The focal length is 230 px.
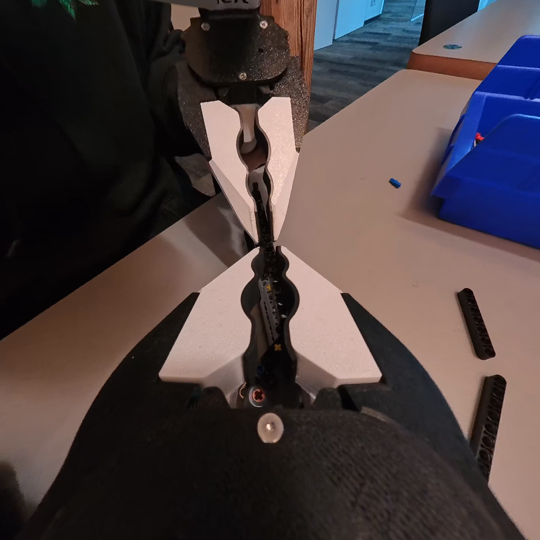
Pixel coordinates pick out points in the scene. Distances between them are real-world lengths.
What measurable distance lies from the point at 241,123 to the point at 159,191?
17.8 centimetres

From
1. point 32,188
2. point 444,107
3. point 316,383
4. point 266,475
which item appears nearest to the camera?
point 266,475

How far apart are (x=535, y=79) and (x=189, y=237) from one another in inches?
16.97

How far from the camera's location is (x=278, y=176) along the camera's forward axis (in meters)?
0.16

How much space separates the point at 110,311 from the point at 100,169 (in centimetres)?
14.1

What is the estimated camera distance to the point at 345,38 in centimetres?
321.7

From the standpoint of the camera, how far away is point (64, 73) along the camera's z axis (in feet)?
0.60

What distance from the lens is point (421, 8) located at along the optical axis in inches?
135.11

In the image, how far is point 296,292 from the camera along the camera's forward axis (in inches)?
3.73

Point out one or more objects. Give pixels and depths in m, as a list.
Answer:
- small blue pin (394,182): 0.273 m
- black beam (262,222): 0.169 m
- assembly (270,304): 0.130 m

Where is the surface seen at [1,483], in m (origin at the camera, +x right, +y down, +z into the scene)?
(-0.165, 0.131, 0.139)

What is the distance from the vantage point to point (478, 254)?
0.700ft

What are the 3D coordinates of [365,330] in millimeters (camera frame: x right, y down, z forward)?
(33, 21, 78)

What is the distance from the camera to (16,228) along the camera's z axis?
18.6cm

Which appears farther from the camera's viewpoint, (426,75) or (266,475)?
(426,75)

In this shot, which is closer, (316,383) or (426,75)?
(316,383)

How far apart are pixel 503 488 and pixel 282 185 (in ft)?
0.72

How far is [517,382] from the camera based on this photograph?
153 millimetres
